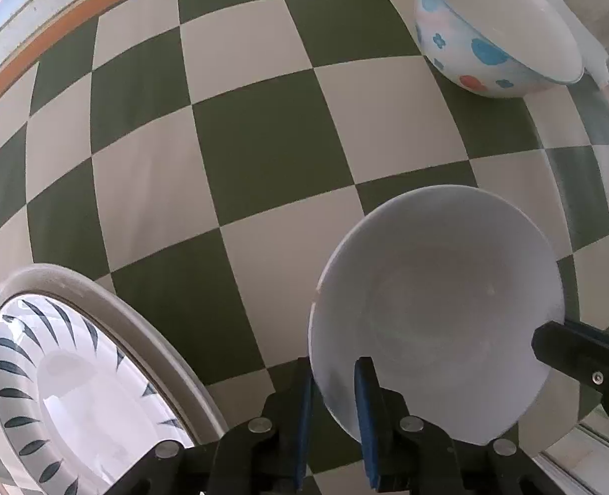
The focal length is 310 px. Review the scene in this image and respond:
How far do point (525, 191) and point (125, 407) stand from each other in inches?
11.82

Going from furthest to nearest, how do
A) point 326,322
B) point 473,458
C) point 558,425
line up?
point 558,425
point 326,322
point 473,458

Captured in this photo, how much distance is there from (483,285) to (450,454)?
0.329 ft

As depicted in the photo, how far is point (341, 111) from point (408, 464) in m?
0.180

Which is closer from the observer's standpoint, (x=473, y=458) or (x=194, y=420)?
(x=473, y=458)

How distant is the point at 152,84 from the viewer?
175 mm

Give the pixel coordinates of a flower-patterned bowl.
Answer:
(493,32)

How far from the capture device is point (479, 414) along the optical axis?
11.3 cm

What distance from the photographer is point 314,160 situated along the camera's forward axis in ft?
0.570

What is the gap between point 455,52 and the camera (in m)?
0.133

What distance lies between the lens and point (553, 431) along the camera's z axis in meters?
0.168

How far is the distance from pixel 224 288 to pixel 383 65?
17.6cm

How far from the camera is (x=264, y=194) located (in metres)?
0.173

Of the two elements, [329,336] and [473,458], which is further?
[329,336]

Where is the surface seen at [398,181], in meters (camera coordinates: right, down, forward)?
(0.055, -0.040, 0.174)

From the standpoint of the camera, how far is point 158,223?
0.562 feet

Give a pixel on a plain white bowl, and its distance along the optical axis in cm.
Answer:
[433,306], 14.2 cm

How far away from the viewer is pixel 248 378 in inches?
6.61

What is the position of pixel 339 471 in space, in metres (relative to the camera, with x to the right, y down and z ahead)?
(0.021, 0.149, 0.165)
